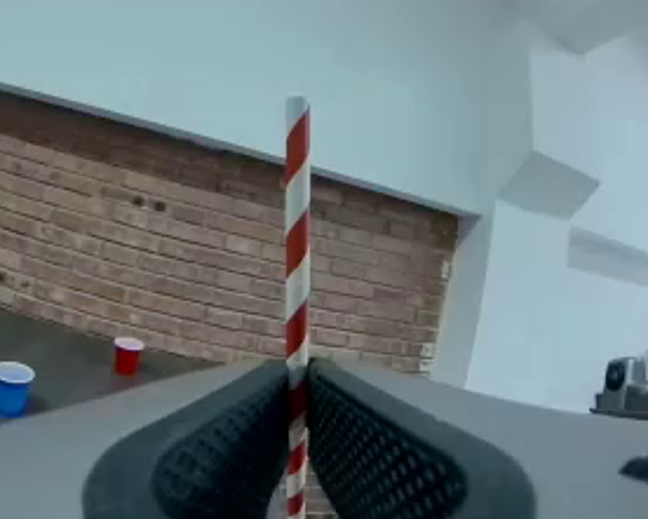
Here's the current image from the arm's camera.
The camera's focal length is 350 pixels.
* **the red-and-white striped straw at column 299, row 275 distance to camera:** 10 centimetres
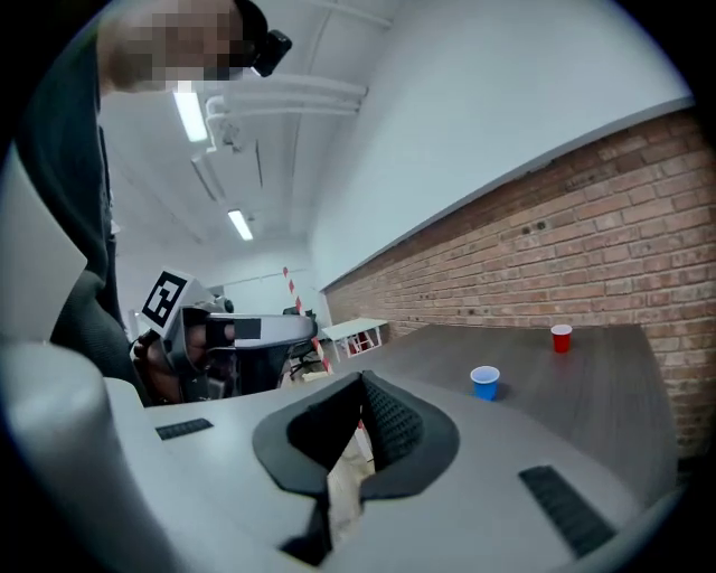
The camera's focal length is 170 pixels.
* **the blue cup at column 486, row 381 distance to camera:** 35 centimetres
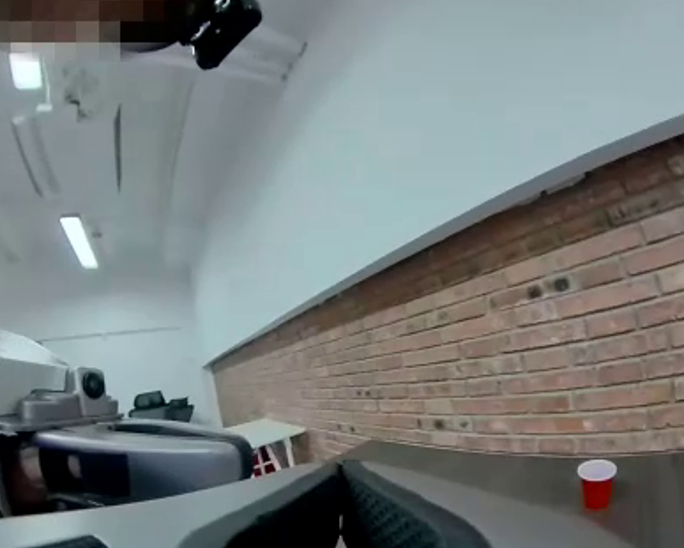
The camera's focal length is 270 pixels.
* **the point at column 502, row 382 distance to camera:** 66 centimetres
